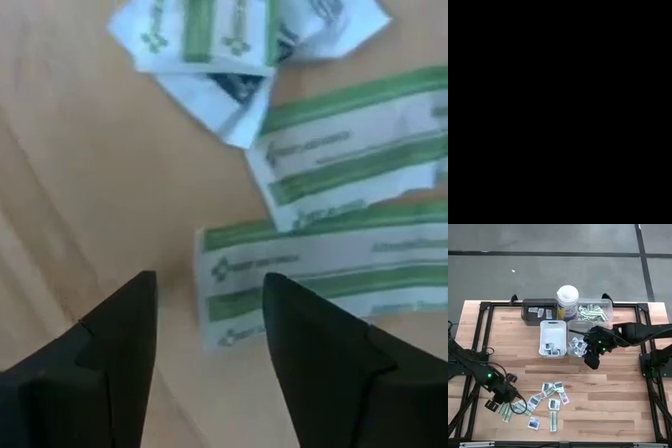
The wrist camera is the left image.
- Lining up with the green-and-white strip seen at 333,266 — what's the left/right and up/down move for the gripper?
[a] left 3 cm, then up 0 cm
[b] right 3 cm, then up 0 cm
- b
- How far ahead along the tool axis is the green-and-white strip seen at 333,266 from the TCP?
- 1 cm
